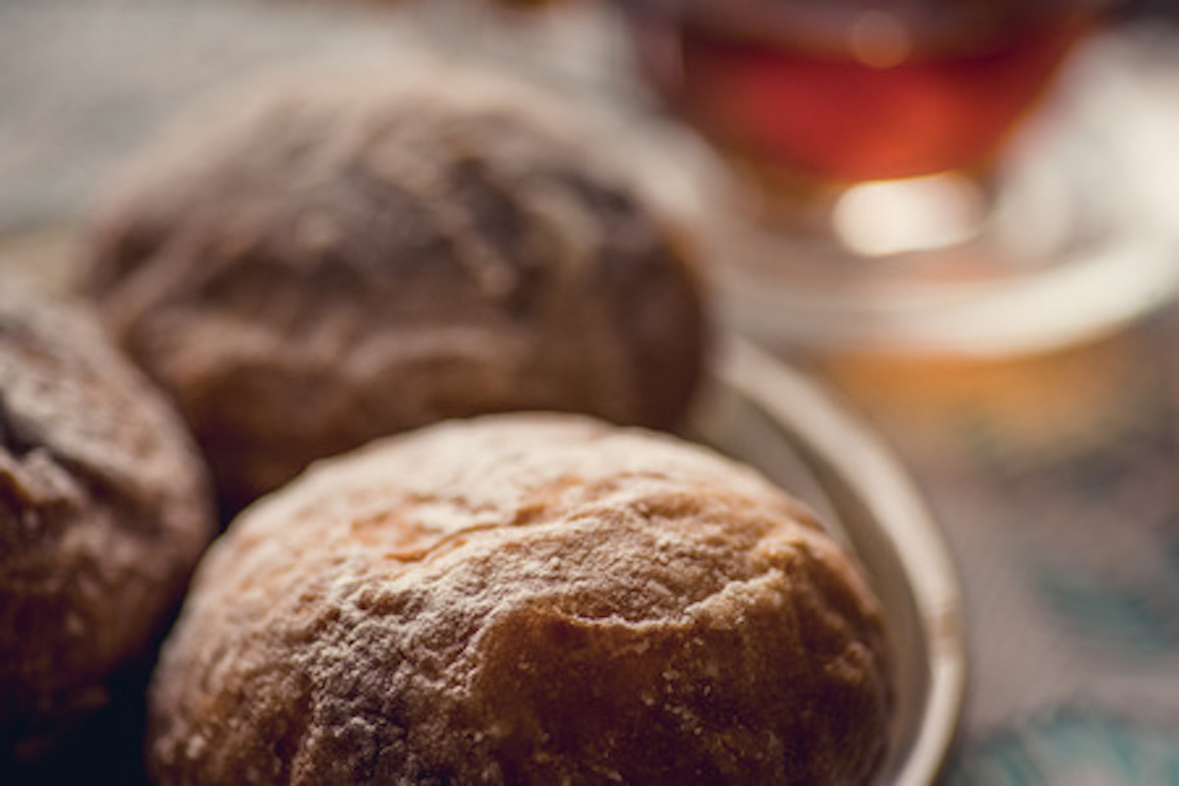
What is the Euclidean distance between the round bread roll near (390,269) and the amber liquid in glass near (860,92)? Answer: Around 0.112 meters
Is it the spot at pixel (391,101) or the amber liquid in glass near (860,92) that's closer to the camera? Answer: The spot at pixel (391,101)
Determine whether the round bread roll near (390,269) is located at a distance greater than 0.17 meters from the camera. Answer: Yes
